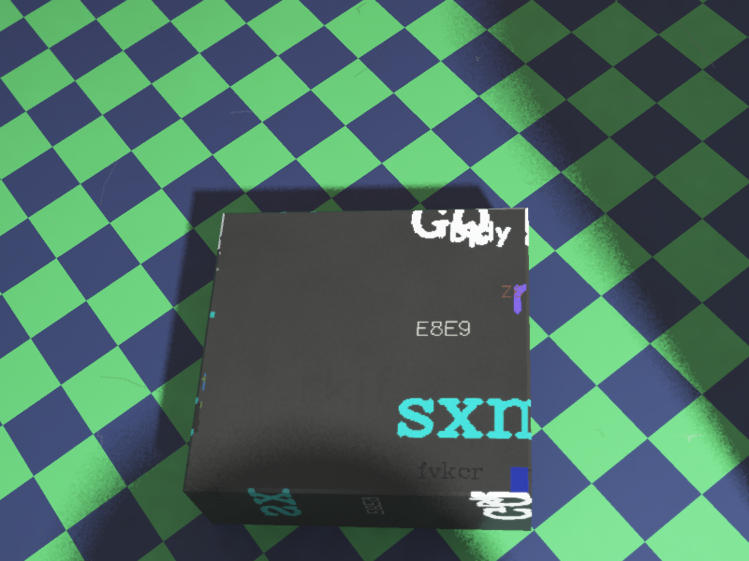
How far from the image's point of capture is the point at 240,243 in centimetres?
28.5

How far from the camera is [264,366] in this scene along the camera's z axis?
0.875ft

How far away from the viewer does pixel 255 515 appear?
0.270 metres

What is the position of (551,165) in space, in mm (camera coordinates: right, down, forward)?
(53, -34, 320)

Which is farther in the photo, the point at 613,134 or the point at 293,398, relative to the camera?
the point at 613,134

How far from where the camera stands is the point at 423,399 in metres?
0.257

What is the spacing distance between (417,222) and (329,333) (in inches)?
1.50

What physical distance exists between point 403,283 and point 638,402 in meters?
0.070

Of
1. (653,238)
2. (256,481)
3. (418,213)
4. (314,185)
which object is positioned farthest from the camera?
(314,185)

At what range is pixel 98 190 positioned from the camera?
1.102 feet

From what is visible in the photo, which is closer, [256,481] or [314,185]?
[256,481]

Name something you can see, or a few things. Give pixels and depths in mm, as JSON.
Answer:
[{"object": "box", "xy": [367, 371], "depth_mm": 263}]

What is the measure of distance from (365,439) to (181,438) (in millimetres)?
63

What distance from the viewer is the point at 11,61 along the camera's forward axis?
36.7 centimetres

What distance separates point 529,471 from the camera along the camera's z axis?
0.246 m

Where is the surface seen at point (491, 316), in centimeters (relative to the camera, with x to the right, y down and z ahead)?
(2.9, 0.9, 26.6)

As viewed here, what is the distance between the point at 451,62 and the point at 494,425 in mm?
138

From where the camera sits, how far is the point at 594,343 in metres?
0.291
